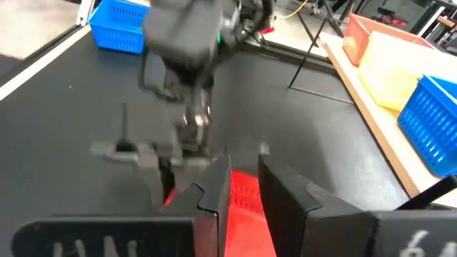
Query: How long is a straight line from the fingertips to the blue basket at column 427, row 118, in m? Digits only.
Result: 0.249
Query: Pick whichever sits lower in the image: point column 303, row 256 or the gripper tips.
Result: Point column 303, row 256
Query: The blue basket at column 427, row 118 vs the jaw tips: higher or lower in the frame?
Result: Higher
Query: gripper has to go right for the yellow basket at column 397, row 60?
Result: Yes
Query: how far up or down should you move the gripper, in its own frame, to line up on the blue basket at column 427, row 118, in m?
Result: down by 0.022
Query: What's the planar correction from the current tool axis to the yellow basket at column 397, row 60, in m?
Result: right by 0.199; up by 0.033
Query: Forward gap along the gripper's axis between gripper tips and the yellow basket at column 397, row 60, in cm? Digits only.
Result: 20.1
